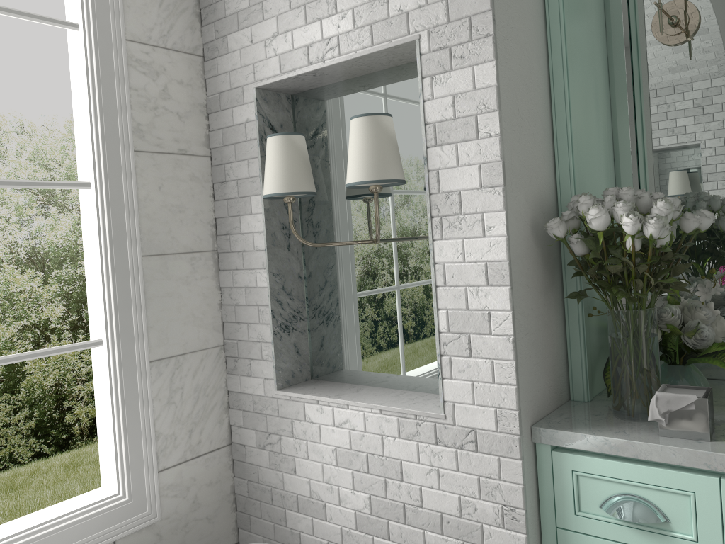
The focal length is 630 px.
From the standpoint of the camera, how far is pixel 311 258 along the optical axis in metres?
2.37

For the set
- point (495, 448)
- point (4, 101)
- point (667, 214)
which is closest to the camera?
point (667, 214)

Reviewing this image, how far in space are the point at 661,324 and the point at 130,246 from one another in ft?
5.59

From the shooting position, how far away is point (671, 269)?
5.37ft

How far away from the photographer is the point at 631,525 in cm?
158

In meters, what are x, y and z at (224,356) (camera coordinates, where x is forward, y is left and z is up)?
(2.42, 0.54, -0.43)

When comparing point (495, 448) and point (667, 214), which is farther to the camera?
point (495, 448)

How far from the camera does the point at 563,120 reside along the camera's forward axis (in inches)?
75.6

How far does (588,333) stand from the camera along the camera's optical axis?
6.37 ft

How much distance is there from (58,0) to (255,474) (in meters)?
6.78

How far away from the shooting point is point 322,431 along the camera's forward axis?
213 cm

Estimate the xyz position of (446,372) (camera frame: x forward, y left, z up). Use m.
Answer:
(1.81, -0.24, -0.37)

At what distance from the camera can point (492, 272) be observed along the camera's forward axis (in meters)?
1.70

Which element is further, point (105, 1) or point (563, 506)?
point (105, 1)

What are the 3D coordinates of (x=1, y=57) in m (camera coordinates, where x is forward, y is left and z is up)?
(6.65, 3.83, 2.00)

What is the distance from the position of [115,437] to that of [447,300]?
3.90 feet

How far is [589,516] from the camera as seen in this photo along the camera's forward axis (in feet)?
5.41

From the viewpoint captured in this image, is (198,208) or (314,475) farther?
(198,208)

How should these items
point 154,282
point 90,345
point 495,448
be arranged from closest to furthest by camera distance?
1. point 495,448
2. point 90,345
3. point 154,282

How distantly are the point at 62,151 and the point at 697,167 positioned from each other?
6813 millimetres

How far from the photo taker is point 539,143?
1872 millimetres

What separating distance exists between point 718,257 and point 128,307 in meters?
1.97

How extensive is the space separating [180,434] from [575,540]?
1358mm
